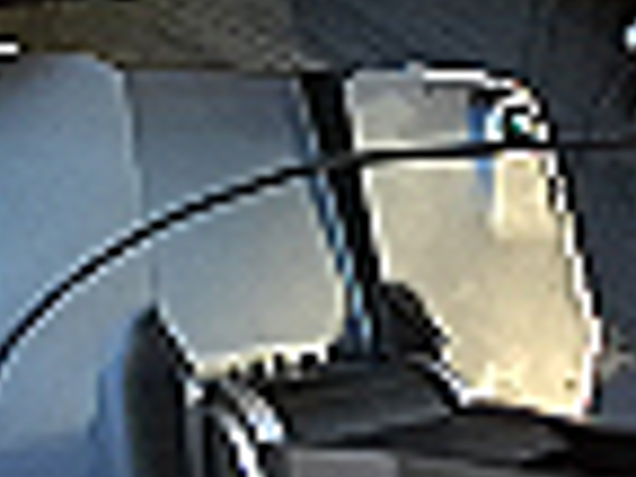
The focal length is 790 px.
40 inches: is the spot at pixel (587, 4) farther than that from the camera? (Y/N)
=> Y
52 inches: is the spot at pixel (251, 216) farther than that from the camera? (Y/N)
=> N
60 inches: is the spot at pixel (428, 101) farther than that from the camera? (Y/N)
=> N
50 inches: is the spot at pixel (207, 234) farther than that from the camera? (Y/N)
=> N
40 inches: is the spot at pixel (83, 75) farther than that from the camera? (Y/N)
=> N
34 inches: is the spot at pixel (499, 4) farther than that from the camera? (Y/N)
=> Y
